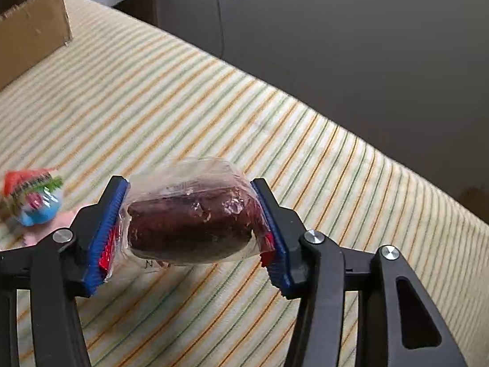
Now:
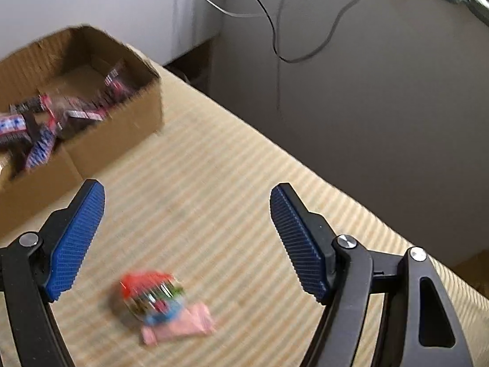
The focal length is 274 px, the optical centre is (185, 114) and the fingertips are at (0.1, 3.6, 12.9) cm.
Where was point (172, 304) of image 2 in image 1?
[51, 200]
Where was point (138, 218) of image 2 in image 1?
[34, 119]
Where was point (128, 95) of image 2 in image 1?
out of view
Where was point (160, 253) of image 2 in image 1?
[51, 150]
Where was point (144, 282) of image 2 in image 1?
[23, 177]
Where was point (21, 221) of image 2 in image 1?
out of view
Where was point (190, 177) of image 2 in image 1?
[90, 76]
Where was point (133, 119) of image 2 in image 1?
[35, 26]
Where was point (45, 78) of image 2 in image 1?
out of view
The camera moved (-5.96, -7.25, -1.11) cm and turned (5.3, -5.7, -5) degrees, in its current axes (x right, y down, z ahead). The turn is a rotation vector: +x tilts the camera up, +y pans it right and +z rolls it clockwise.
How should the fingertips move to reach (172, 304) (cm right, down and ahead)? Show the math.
Match in image 1: (51, 200)
Lens distortion: too large to triangulate
Depth ~ 15.1 cm
Right of the camera ~ -0.8 cm
Down from the camera ~ 12.7 cm
From the fingertips = (right, down, depth) - fingertips = (-0.8, 12.7, 15.1) - (0.1, 3.6, 12.9) = (-0.9, 9.1, 2.2) cm
Would closing now pinch that exact spot? no
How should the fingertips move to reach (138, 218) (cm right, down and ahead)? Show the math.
Match in image 1: (34, 119)
Lens distortion: too large to triangulate
Depth ~ 21.0 cm
Right of the camera ~ -3.8 cm
Down from the camera ~ 8.5 cm
From the fingertips = (right, down, depth) - fingertips = (-3.8, 8.5, 21.0) - (0.1, 3.6, 12.9) = (-3.9, 4.9, 8.1) cm
Would closing now pinch that exact spot? no
